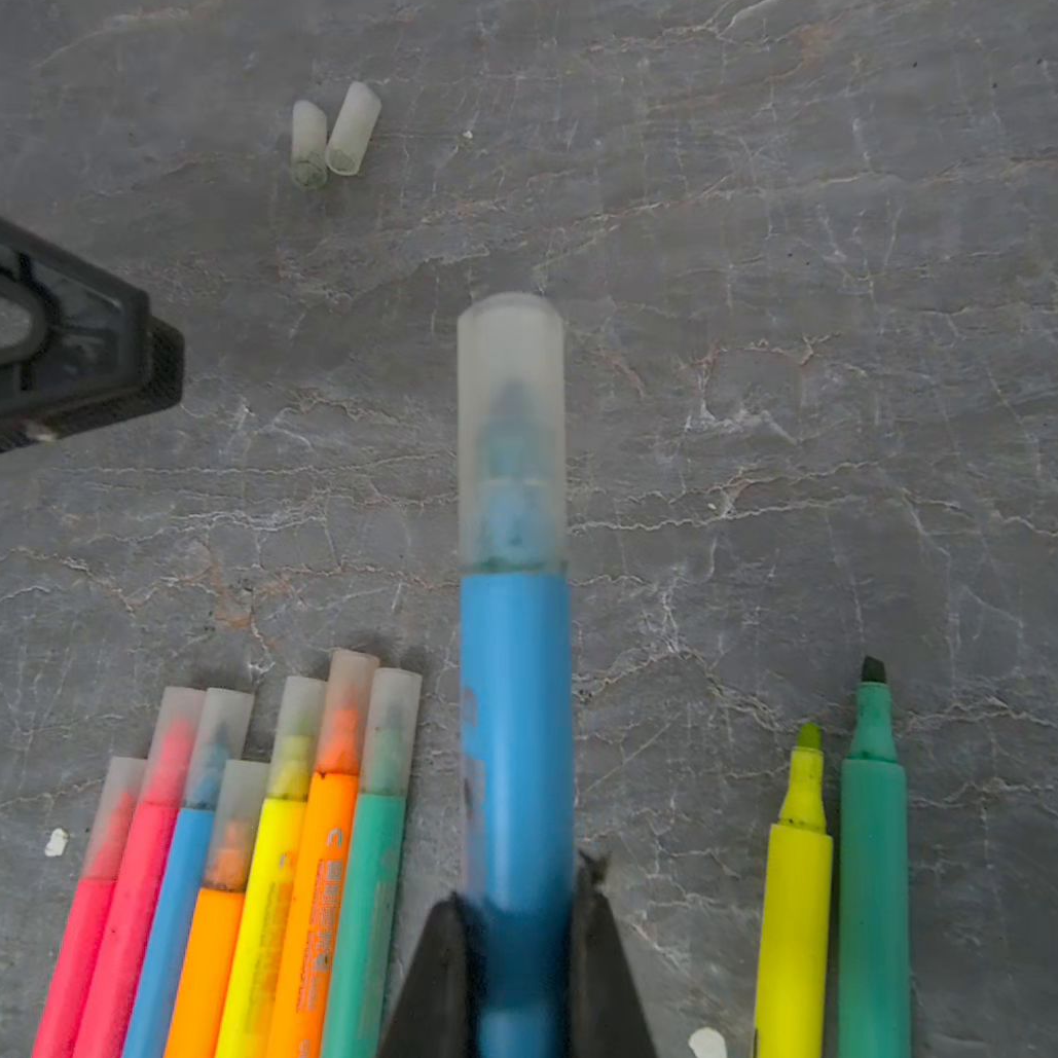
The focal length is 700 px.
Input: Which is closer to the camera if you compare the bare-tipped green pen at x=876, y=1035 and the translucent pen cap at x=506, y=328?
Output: the translucent pen cap
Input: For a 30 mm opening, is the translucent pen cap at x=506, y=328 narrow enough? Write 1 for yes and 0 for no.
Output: 1
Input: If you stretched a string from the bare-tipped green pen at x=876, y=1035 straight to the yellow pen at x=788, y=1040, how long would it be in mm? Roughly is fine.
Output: ~19 mm
